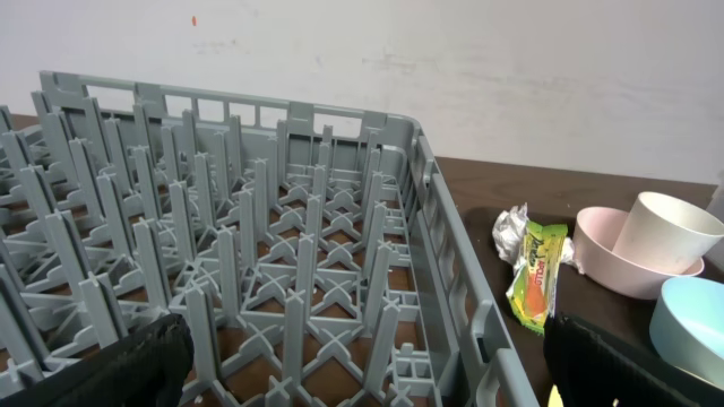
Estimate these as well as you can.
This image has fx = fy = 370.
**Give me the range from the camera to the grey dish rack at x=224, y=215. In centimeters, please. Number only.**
39.3

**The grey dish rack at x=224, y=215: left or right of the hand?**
left

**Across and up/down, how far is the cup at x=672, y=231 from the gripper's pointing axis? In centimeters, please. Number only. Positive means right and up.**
(+28.7, -9.9)

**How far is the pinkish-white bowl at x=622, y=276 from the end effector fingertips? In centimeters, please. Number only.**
37.0

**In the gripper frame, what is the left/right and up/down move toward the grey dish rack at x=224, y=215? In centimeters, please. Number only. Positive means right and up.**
(-15.0, -11.2)

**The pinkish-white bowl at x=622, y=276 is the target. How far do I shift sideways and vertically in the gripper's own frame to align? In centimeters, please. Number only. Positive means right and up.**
(+25.5, -15.1)

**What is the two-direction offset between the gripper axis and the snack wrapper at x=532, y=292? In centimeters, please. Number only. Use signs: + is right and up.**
(+15.2, -14.6)

